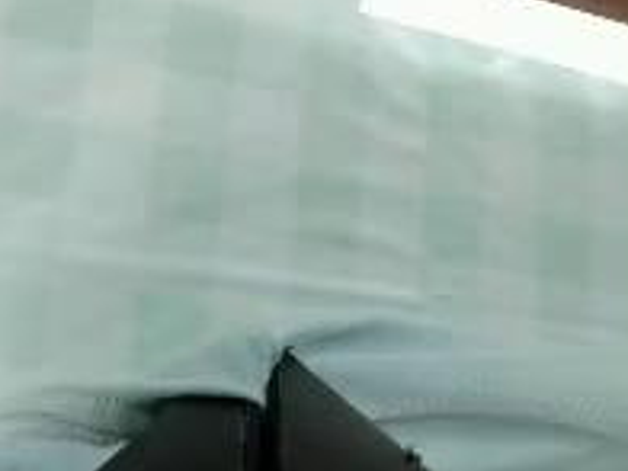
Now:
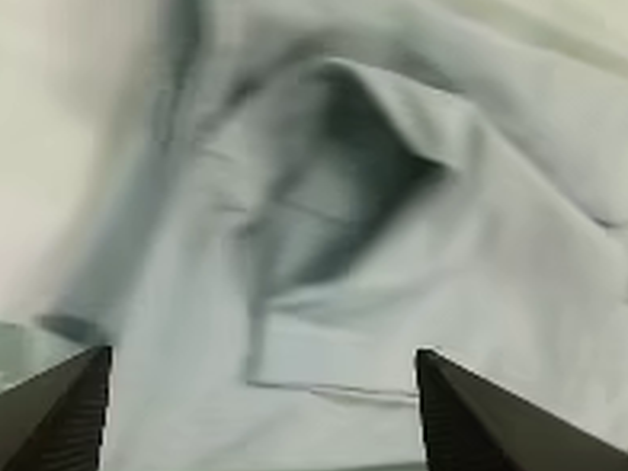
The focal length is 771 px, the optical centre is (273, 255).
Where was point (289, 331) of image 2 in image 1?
out of view
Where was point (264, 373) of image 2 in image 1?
out of view
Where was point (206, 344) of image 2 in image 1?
out of view
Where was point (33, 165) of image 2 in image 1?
out of view
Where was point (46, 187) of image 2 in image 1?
out of view
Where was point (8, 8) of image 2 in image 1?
out of view
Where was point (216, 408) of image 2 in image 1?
out of view
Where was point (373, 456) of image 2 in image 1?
out of view
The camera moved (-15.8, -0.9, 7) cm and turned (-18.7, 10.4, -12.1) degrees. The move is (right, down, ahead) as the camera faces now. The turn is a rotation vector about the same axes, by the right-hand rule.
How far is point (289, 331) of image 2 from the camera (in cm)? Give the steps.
Match in image 1: out of view, so can't triangulate
Depth ≈ 29.7 cm
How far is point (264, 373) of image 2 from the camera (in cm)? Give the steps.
Match in image 1: out of view, so can't triangulate
Depth ≈ 29.6 cm
